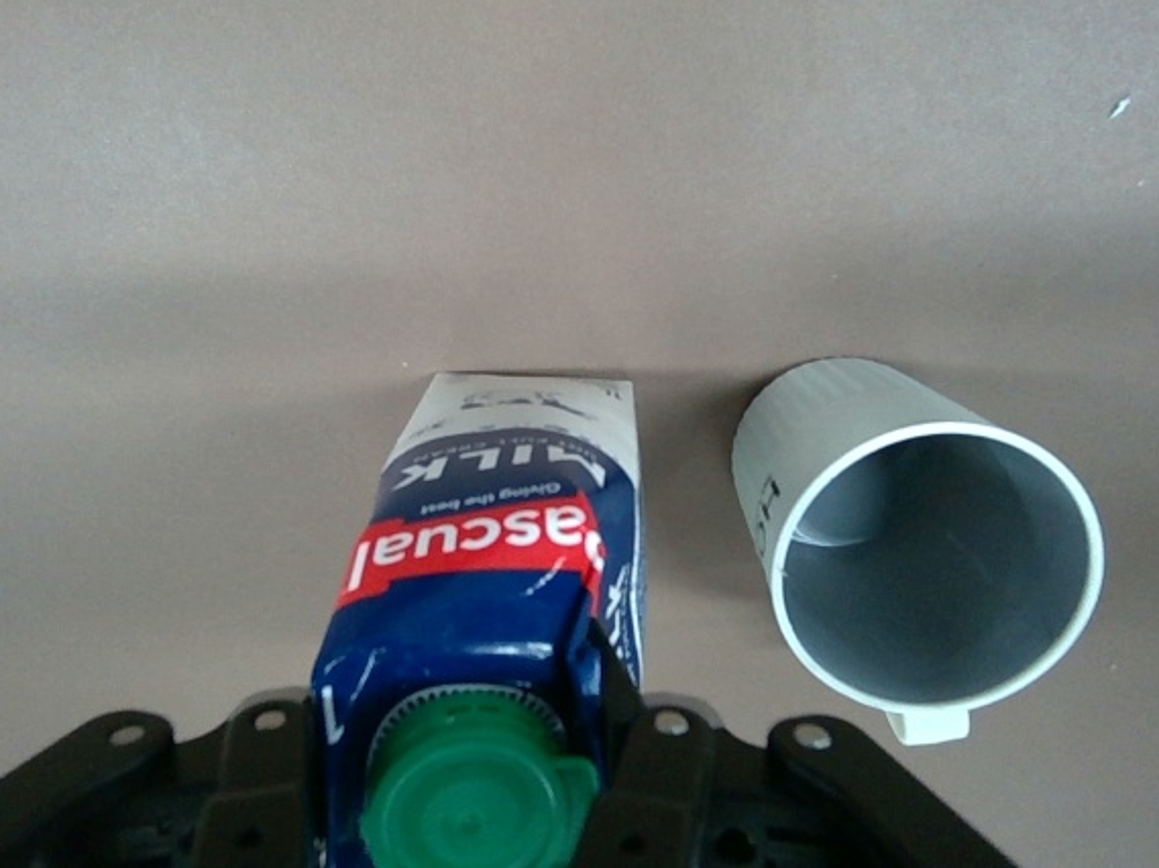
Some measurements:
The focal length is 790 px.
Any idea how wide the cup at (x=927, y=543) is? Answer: I'd estimate 79 mm.
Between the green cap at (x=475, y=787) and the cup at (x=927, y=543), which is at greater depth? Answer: The cup is further away.
